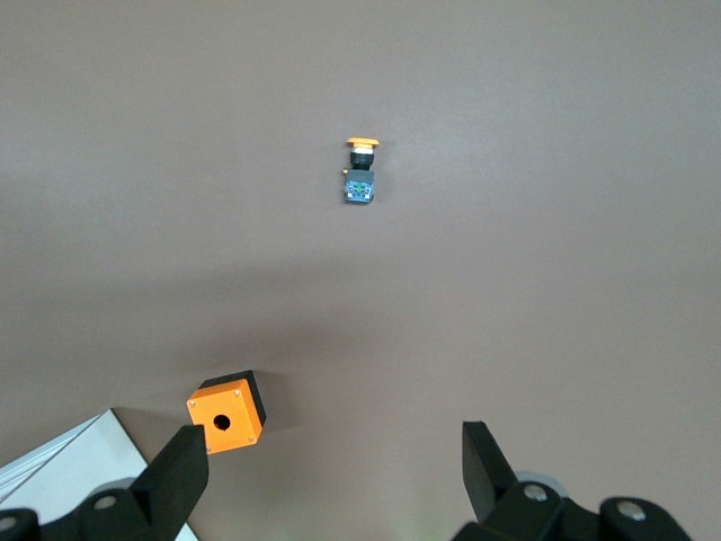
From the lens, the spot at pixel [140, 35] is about 52.7 cm away.
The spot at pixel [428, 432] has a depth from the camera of 62.2 cm.
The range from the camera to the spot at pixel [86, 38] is 52.7 cm.
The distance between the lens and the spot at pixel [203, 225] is 56.8 cm.
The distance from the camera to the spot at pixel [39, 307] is 58.6 cm.
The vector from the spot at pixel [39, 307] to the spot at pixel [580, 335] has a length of 73.9 cm.
